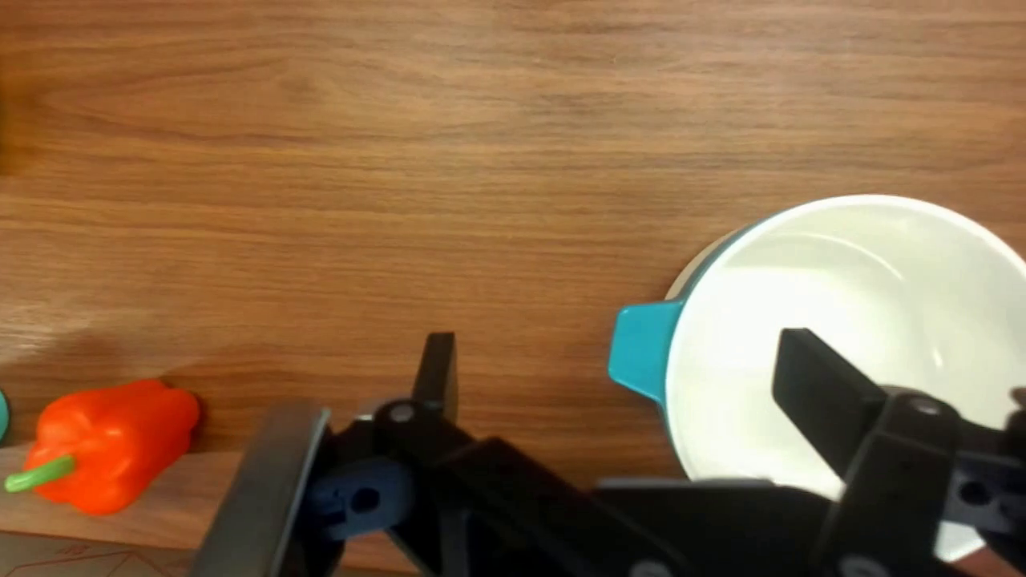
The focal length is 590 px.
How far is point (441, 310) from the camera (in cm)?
27.8
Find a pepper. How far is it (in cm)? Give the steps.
Position in the image: (121, 442)
Opposite edges: (85, 513), (132, 382)
Size in pixels = √((132 − 85)² + (513 − 382)²) = 139 px
Physical size ≈ 5.8 cm
Distance = focal length × physical size ÷ size in pixels = 590 × 5.8 ÷ 139 = 24.6 cm
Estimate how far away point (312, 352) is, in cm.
28.5
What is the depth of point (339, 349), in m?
0.284
